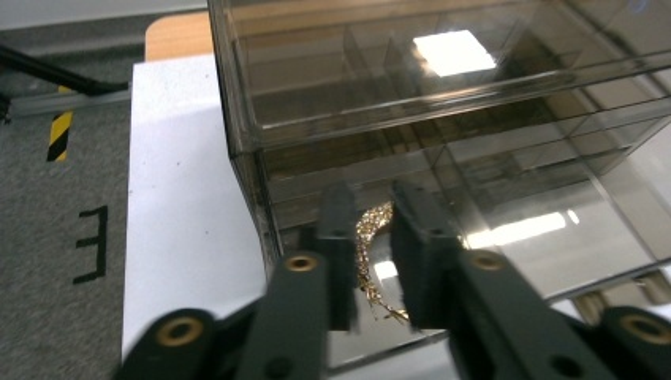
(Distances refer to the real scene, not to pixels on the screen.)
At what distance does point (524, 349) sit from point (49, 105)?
1.503 metres

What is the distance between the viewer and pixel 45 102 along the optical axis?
1145 millimetres

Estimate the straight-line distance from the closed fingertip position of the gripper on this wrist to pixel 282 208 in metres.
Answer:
0.049

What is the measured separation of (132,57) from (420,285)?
1.481 metres

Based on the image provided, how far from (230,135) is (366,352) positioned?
0.132m

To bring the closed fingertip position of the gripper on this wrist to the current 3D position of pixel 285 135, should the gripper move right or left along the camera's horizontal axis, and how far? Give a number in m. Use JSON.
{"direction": "left", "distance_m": 0.027}

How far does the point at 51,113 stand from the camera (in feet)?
3.713

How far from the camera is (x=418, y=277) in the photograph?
3.09 inches

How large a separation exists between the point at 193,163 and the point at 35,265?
942 mm

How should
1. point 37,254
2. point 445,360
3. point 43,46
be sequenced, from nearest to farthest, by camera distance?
1. point 445,360
2. point 37,254
3. point 43,46

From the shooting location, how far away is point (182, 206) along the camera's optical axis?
0.220 m

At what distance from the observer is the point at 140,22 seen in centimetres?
134.6

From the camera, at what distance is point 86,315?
807mm

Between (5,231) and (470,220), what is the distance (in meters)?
1.195

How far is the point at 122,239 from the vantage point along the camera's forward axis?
2.976ft

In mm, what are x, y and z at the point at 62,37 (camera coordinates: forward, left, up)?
(1285, 1030, 577)

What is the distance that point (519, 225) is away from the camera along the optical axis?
0.724 feet

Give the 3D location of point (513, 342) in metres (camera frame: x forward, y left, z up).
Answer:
(0.050, -0.026, -0.022)

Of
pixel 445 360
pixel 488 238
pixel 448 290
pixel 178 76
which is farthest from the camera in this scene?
pixel 178 76

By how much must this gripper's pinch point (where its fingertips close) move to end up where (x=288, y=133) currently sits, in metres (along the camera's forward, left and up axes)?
(0.003, 0.026, 0.027)

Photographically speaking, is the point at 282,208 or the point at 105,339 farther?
the point at 105,339

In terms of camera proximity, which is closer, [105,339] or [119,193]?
[105,339]

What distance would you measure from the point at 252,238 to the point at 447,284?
154 mm

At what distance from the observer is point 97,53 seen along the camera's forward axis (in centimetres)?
125.1

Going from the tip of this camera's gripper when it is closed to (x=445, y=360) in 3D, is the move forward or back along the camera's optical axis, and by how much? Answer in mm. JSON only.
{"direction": "forward", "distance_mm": 64}

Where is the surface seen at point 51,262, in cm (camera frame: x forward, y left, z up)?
(87.2, 72.8, -18.4)

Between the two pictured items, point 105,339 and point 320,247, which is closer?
point 320,247
